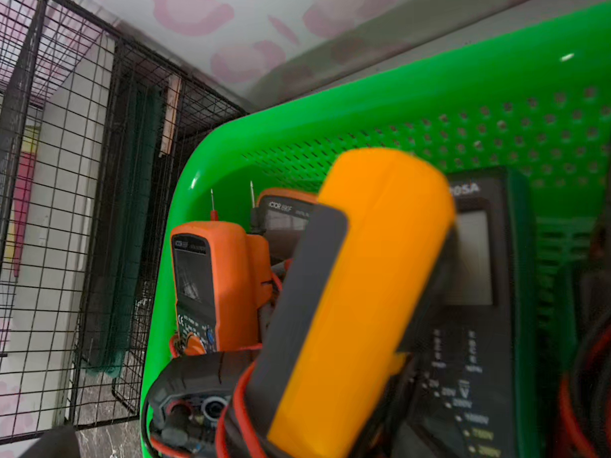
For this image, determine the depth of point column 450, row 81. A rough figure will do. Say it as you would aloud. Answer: fifteen centimetres
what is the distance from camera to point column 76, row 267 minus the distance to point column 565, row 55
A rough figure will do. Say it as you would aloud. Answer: nine centimetres
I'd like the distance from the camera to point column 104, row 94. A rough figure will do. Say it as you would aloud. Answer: twenty-four centimetres
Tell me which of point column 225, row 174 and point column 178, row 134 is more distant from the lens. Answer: point column 178, row 134
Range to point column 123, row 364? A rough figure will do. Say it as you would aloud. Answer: twenty-nine centimetres
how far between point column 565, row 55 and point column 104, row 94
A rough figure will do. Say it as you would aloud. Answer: twenty-seven centimetres
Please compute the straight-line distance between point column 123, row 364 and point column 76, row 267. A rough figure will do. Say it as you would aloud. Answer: twelve centimetres
